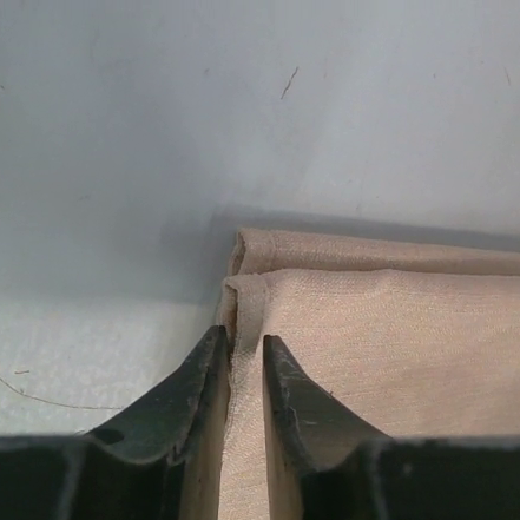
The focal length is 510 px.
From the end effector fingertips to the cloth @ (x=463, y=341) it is 11.8 cm.
